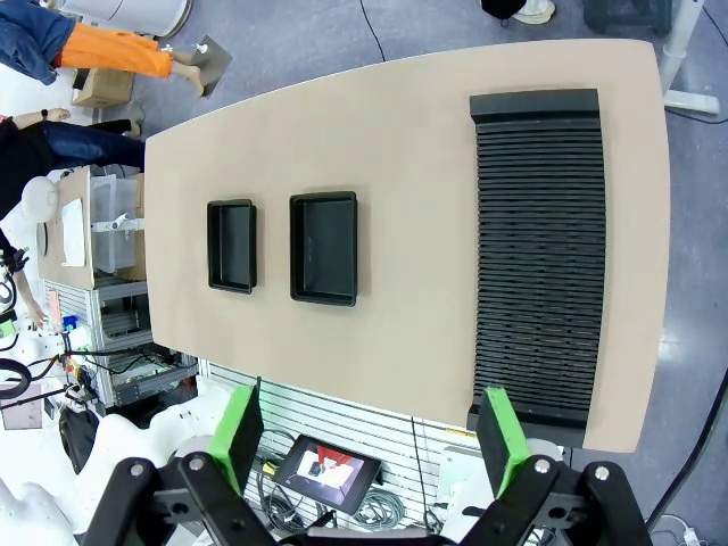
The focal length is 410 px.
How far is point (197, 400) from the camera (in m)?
1.077
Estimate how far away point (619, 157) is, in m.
0.451
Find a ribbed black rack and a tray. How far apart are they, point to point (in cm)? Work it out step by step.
Ribbed black rack: pixel (542, 216), depth ≈ 50.4 cm
Tray: pixel (322, 216), depth ≈ 71.6 cm
Offset in the image plane ≈ 31.3 cm
Depth offset = 71.6 - 50.4 = 21.2 cm
Distance = √(offset in the image plane² + depth offset²) = √(31.3² + 21.2²) = 37.8 cm
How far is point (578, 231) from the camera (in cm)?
48.1
